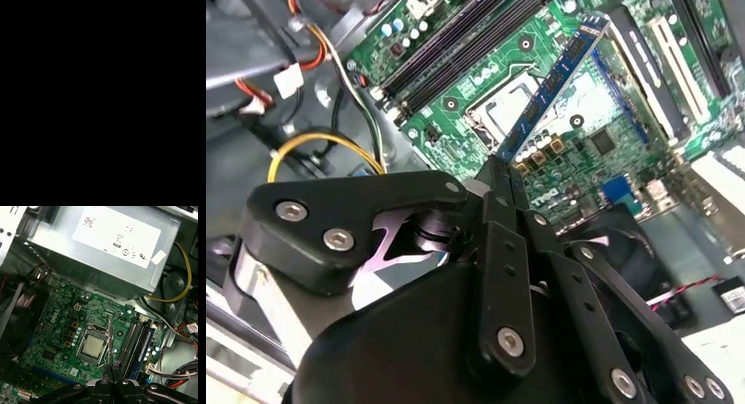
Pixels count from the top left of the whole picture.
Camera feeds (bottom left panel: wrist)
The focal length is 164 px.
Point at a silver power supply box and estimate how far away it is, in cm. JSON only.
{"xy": [106, 251], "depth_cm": 15.9}
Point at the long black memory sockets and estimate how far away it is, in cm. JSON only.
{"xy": [131, 341], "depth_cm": 29.3}
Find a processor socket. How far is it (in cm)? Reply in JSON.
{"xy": [91, 346], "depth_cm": 28.9}
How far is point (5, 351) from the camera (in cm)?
18.1
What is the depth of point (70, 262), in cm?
17.4
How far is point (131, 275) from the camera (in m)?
0.16
